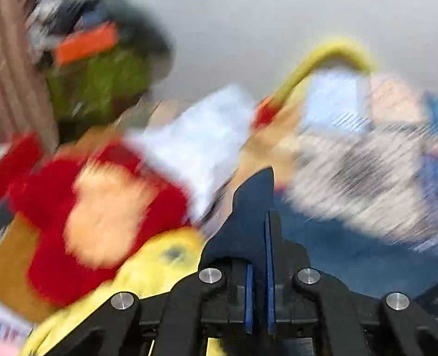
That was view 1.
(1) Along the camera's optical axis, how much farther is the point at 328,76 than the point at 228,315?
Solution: 0.522m
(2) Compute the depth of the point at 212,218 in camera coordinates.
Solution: 0.462m
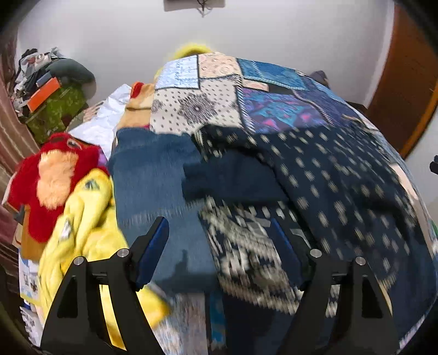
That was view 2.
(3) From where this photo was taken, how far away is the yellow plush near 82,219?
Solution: 0.223m
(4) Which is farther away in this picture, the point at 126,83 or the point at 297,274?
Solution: the point at 126,83
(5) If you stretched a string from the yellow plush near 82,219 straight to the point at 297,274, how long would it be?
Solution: 0.329m
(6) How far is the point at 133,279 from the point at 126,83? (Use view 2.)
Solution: 1.504m
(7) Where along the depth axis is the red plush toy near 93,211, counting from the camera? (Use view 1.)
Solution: 0.364m
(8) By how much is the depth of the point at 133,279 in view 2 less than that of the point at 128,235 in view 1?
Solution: 0.315m
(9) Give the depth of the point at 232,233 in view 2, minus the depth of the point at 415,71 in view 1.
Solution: -0.851m
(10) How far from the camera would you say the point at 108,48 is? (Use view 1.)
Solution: 1.134m
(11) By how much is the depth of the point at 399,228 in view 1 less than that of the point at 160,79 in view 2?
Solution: 0.071m
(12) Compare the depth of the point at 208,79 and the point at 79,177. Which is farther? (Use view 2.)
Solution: the point at 208,79
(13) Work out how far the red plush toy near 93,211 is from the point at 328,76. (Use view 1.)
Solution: 0.560m
